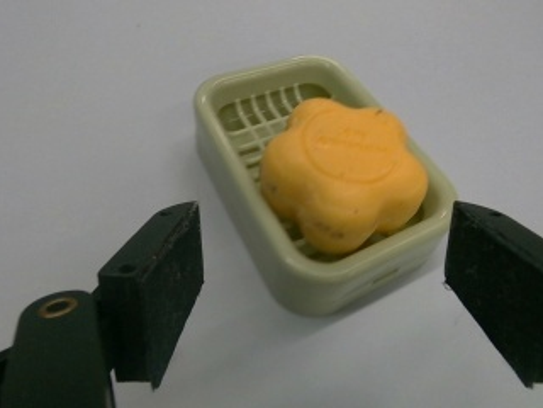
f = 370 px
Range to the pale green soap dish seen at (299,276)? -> 0.13 meters
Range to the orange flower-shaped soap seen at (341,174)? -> 0.14 meters
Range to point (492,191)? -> 0.20 meters
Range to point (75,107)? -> 0.21 meters
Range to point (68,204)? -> 0.18 meters
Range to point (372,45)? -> 0.27 meters
